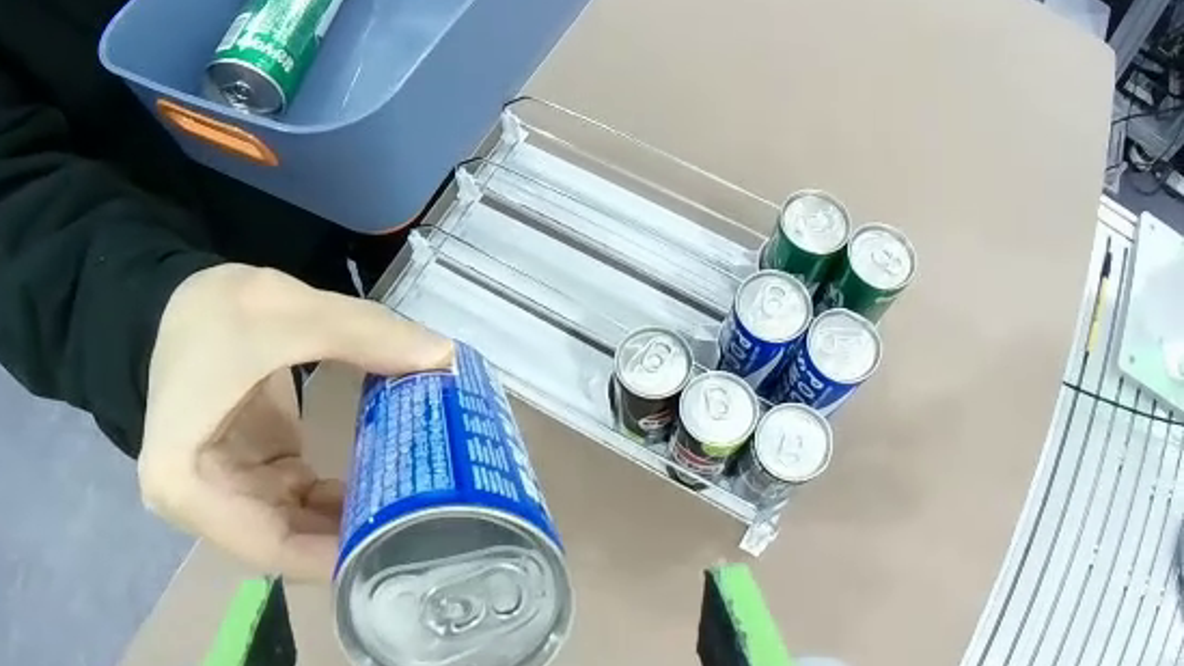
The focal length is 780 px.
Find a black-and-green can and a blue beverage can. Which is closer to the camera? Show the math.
Black-and-green can: pixel (266, 52), depth ≈ 39.6 cm
Blue beverage can: pixel (768, 315), depth ≈ 48.6 cm
Depths: 39.6 < 48.6
Answer: black-and-green can
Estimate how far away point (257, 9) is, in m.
0.407
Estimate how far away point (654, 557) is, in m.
0.572
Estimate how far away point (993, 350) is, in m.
0.595
